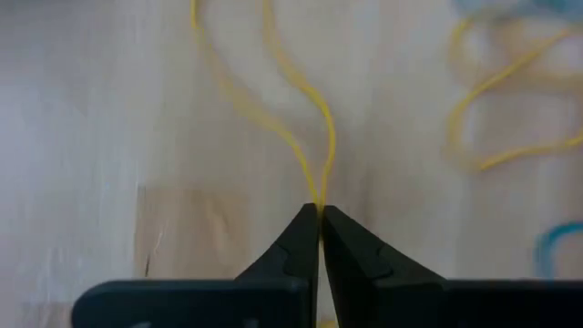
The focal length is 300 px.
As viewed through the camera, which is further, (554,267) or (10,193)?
(554,267)

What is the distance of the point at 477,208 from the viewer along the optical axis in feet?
0.408

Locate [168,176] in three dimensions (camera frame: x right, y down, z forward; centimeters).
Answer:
(-4.8, 0.4, 11.2)

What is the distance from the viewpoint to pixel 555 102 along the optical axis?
0.406 ft

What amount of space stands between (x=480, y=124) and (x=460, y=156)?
0.016 meters

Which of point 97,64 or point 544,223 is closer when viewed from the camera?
point 97,64

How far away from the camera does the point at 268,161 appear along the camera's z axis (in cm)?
11.5

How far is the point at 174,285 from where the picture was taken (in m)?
0.035

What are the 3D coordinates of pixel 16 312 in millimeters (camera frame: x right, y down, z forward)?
(-105, 55, 111)

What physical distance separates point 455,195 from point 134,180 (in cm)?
12.9

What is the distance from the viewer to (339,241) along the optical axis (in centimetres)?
7.9

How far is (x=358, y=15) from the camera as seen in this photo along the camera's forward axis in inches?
4.49

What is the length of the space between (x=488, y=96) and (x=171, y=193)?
13.4cm

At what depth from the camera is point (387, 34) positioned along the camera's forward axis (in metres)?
0.115

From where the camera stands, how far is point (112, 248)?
112 millimetres

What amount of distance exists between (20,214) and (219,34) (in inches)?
3.93

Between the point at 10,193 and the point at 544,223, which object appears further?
the point at 544,223

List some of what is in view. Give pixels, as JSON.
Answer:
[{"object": "thin yellow rubber band", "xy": [314, 95]}]
